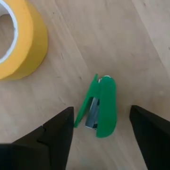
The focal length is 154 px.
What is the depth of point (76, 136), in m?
0.107
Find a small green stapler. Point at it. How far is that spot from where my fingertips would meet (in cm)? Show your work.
Where the fingertips would meet: pixel (102, 112), depth ~ 10.9 cm
Small green stapler: pixel (100, 108), depth ~ 8.9 cm
Forward = object depth - fingertip depth = 8.9 - 10.9 = -2.0 cm
Right of the fingertips ~ -0.3 cm
Down from the fingertips ~ -0.6 cm
Total distance = sqrt(forward**2 + right**2 + down**2) = sqrt((-2.0)**2 + (-0.3)**2 + (-0.6)**2) = 2.1 cm
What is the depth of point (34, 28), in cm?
8.5
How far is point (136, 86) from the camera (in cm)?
9.8
